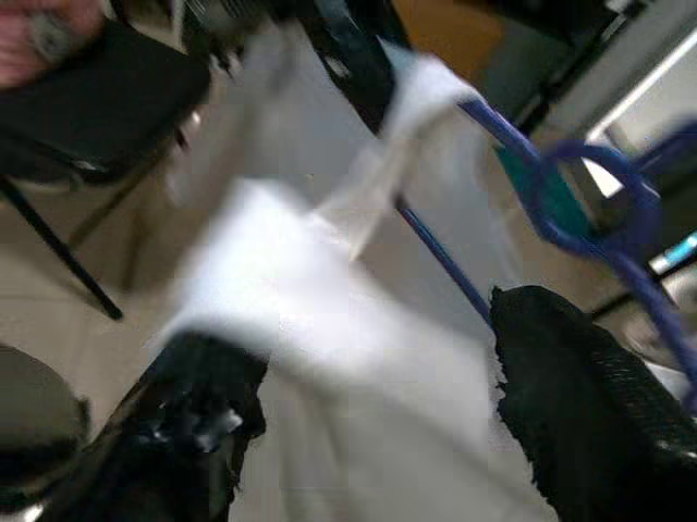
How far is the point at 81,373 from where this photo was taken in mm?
813

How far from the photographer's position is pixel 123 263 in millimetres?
940

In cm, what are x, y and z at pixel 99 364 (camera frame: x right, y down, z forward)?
(-47.4, 20.3, 83.0)

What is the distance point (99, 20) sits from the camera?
0.785 meters

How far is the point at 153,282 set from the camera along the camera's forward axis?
3.075 feet

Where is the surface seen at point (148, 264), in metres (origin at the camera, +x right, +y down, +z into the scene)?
(-0.438, 0.015, 0.956)

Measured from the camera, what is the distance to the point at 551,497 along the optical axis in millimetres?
73

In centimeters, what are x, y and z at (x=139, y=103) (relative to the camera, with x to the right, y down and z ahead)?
(-37.1, -27.5, 77.5)

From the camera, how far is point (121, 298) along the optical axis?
900mm

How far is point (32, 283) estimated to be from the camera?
0.861 meters

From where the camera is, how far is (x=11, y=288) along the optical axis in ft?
2.774

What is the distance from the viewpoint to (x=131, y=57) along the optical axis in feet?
2.662
